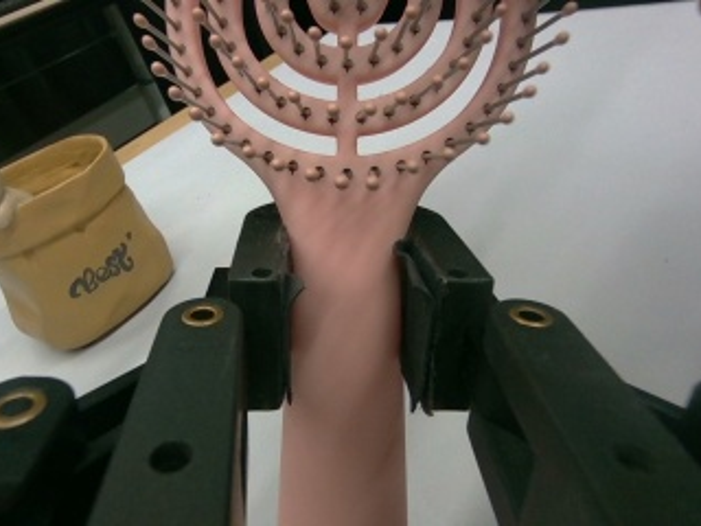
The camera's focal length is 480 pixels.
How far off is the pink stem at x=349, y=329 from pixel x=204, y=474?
2.0 inches
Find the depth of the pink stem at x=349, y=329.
3.8 inches
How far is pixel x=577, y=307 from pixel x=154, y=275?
7.7 inches
